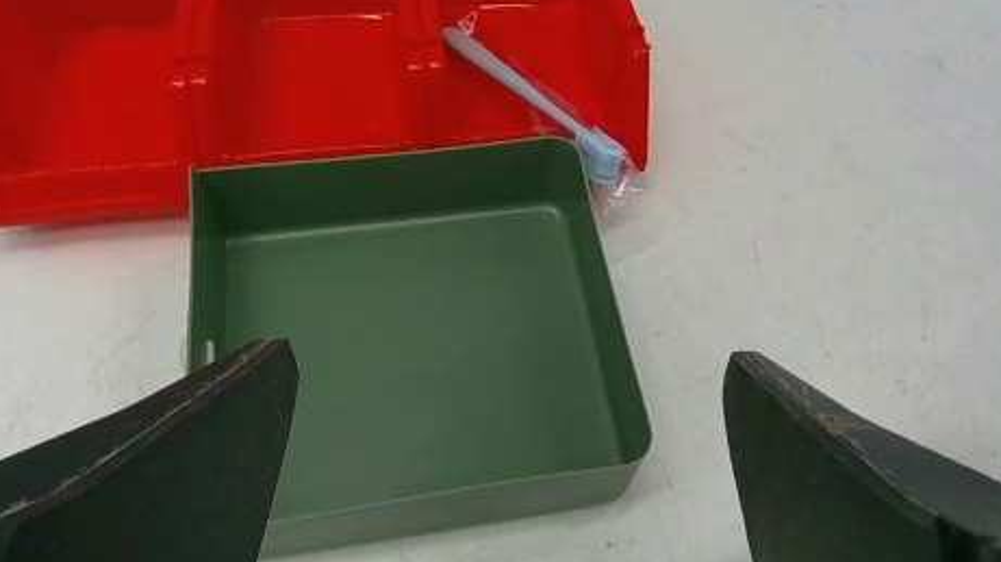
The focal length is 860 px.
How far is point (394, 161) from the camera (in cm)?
44.5
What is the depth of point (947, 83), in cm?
57.5
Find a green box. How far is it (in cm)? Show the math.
Pixel: (407, 320)
Edges: (381, 156), (439, 527)
Span in the image = sqrt((439 - 381)^2 + (527 - 156)^2) = 376 px
True span: about 18.9 cm
Distance from the camera = focal length * true span / span in the image = 860 * 18.9 / 376 = 43.2 cm
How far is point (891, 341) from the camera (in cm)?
46.5
